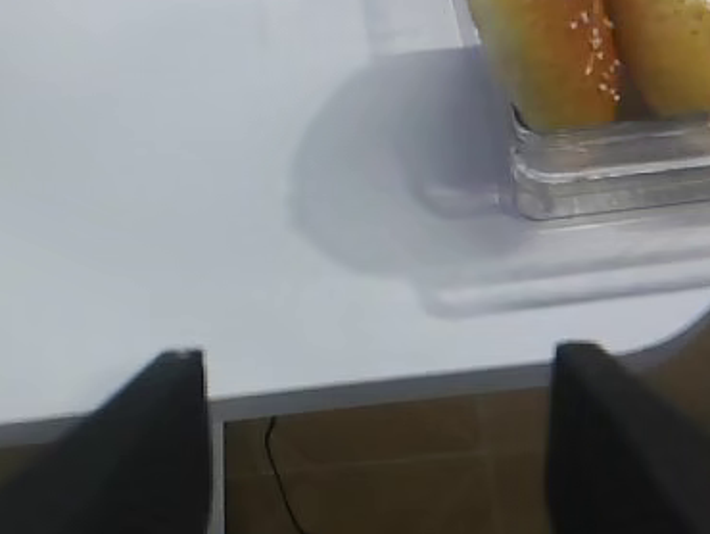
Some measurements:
> What's the camera depth reading for the spot at <662, 275>?
About 304 millimeters.
> What's the camera depth reading for the spot at <473, 266>?
About 308 millimeters.
> What's the camera depth reading for the spot at <325, 509>?
About 1130 millimeters.
> What's the camera depth reading for the spot at <480, 8>?
About 274 millimeters.
> What's the camera depth reading for the spot at <185, 315>?
About 302 millimeters.
> What's the camera depth reading for the spot at <423, 260>?
About 309 millimeters.
> Can you tell if the spot at <108, 267> is more than 640 millimeters away from the camera? Answer yes or no.
No.
